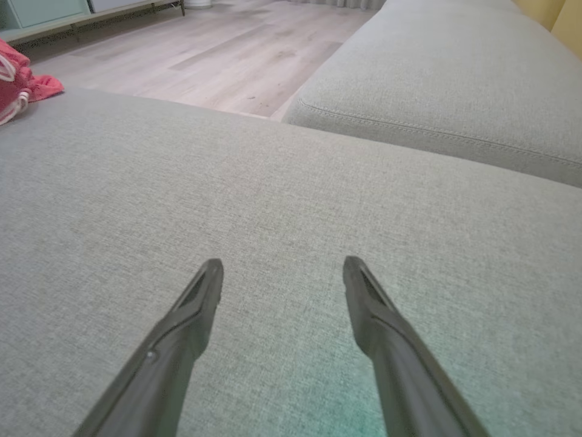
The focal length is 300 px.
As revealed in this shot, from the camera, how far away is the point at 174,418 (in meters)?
0.06

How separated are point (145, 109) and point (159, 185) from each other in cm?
16.8

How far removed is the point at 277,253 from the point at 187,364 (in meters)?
0.10

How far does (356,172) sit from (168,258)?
0.15m

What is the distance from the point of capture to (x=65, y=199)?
197 mm

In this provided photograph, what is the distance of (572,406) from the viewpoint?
4.56 inches

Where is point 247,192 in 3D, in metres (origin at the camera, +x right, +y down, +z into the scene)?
(-0.030, -0.018, 0.209)

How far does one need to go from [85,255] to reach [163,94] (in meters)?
1.37

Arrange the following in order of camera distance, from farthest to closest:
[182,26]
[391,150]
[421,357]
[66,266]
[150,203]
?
[182,26]
[391,150]
[150,203]
[66,266]
[421,357]

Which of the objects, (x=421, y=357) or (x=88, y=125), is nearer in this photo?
(x=421, y=357)

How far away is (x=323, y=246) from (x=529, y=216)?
0.15 meters

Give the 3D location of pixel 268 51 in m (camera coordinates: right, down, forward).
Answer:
(-0.138, -0.996, 1.854)

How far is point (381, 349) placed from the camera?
0.240 ft

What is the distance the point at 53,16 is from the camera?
1659 mm

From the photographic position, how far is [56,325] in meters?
0.13

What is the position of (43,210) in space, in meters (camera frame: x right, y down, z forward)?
(-0.164, -0.005, 0.188)

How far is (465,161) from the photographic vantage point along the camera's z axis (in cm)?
27.9

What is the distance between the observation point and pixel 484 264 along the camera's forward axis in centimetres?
16.9

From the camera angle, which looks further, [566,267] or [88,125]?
[88,125]

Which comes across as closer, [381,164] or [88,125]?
[381,164]

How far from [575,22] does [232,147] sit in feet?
3.99

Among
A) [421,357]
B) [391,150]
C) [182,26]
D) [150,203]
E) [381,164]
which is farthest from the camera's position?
[182,26]

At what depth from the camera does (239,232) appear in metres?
0.18
